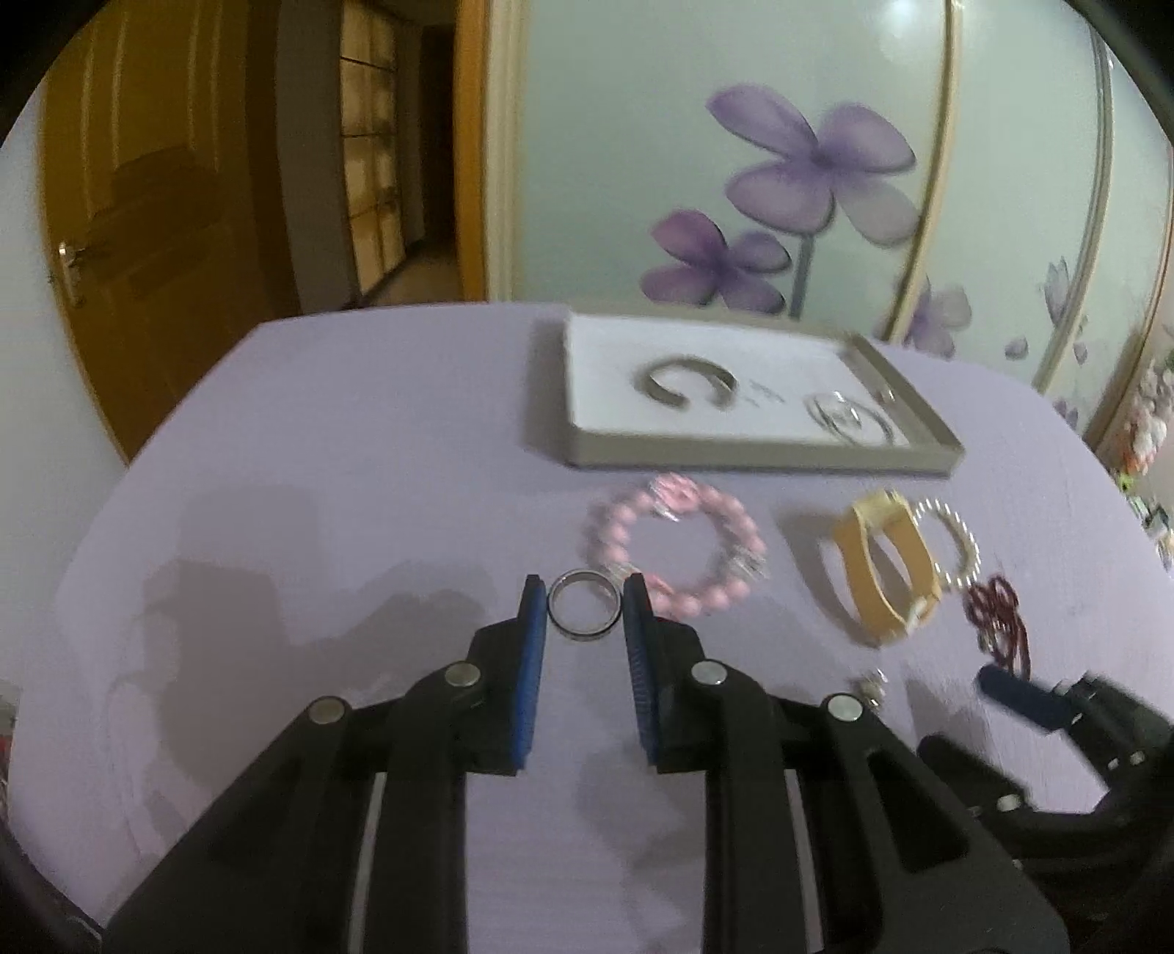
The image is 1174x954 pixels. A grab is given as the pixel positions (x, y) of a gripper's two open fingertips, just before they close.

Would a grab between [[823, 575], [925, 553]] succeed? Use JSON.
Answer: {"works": true}

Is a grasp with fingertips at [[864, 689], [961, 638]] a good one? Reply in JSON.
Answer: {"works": false, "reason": "misses"}

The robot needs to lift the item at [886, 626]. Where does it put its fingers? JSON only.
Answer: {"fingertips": [[839, 516], [930, 636]]}

